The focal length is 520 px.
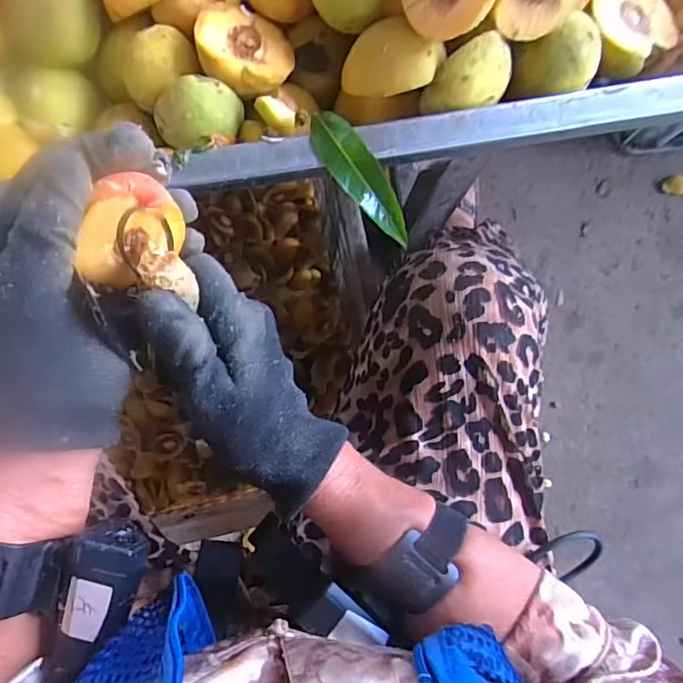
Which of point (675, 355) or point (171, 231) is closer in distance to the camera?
point (171, 231)

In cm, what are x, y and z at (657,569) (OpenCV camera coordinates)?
(43.0, 31.7, 74.7)

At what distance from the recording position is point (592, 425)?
765mm

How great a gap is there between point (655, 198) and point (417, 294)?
59.1 cm

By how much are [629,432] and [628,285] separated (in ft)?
0.662

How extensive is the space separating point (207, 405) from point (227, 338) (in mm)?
35

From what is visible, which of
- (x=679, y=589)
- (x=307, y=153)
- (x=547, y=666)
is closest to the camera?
(x=547, y=666)

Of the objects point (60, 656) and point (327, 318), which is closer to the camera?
point (60, 656)

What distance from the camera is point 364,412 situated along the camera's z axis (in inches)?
14.70

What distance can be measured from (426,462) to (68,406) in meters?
0.215

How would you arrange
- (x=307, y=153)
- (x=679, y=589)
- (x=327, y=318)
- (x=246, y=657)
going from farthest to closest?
(x=679, y=589) → (x=327, y=318) → (x=307, y=153) → (x=246, y=657)

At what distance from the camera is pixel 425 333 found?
0.350 m

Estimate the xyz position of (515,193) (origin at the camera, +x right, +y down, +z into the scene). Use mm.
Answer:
(244, -208, 806)

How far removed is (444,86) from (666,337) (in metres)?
0.593

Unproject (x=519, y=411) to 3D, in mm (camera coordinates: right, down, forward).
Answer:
(113, 47, 349)

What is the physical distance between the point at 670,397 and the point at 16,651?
31.33 inches

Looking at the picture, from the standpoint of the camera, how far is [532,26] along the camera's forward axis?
0.335m

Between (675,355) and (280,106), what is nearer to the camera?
(280,106)

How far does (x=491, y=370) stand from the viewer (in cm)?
33.9

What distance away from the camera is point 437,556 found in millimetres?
273

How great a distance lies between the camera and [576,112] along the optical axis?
345 mm

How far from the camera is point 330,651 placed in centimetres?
22.2

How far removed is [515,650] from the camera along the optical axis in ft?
0.857
